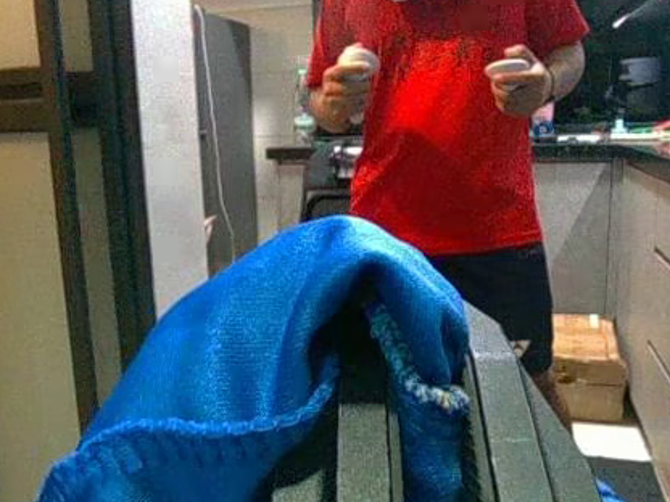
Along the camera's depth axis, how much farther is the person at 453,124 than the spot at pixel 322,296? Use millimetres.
1006 millimetres
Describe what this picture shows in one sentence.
A blue cloth is draped over a dark gripper in a kitchen, while a person in a red shirt and dark shorts stands behind it holding a white object in each hand.
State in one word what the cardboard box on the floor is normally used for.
Storage
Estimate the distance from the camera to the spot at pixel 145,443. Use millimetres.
79 millimetres
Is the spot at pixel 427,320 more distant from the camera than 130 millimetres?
no
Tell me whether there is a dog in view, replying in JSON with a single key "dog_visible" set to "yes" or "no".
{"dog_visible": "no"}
